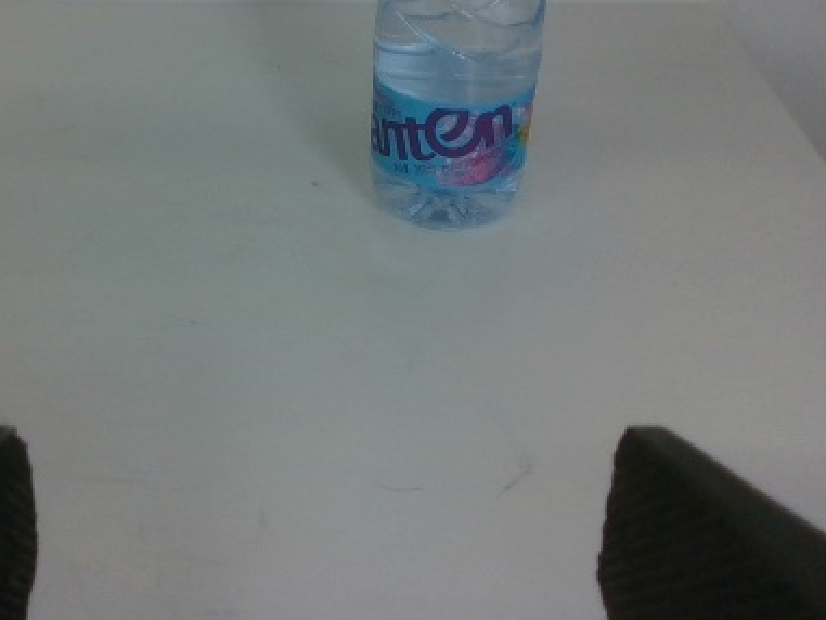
The lateral correction needed for the bottle near (460, 9) is to the right.
Along where the gripper points, the separation between its tips and the bottle near (460, 9) is 10 in.
